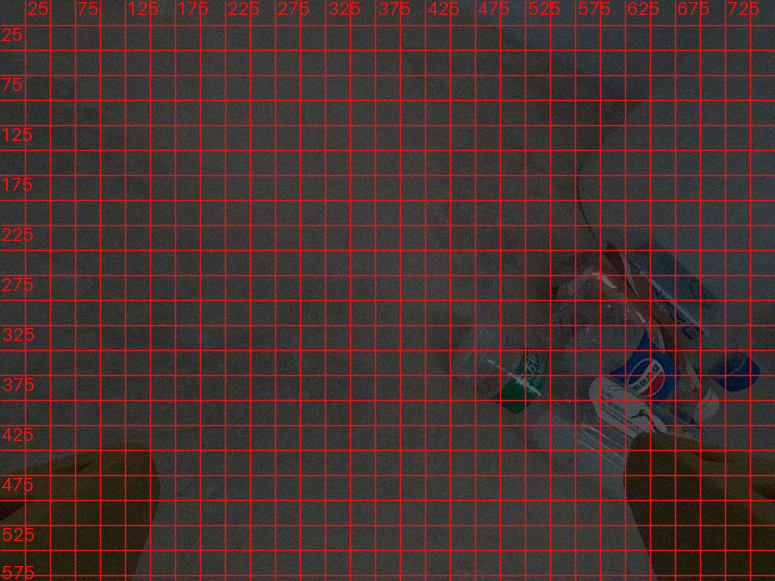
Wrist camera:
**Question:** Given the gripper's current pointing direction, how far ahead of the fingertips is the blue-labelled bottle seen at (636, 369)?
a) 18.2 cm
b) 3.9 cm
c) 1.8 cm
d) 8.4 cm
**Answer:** a)

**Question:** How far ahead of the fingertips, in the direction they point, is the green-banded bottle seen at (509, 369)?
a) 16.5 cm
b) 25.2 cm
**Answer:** a)

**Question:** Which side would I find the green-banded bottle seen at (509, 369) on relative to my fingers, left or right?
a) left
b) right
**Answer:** b)

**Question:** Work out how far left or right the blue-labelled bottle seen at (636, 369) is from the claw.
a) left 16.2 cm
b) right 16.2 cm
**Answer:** b)

